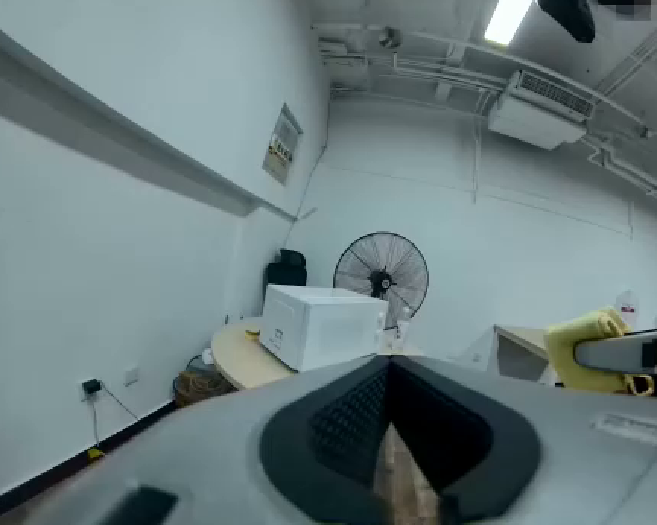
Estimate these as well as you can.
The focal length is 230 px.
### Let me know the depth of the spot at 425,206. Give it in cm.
217.8 centimetres

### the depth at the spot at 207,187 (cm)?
138.2 centimetres

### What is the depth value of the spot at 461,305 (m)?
2.094 metres

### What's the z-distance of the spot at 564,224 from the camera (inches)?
70.4 inches

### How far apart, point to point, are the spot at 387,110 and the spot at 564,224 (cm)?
255.6 centimetres

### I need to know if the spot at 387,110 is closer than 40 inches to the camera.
no

